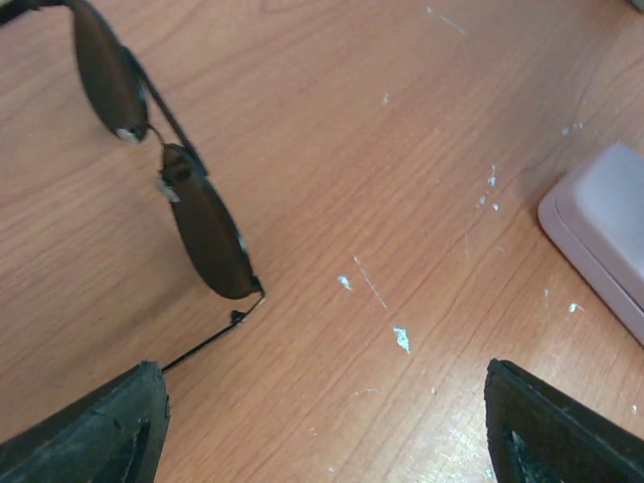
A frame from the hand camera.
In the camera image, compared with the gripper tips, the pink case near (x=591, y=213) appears higher.
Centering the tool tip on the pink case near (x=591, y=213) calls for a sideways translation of 14.2 centimetres to the right.
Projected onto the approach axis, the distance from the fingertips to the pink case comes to 12.4 centimetres.
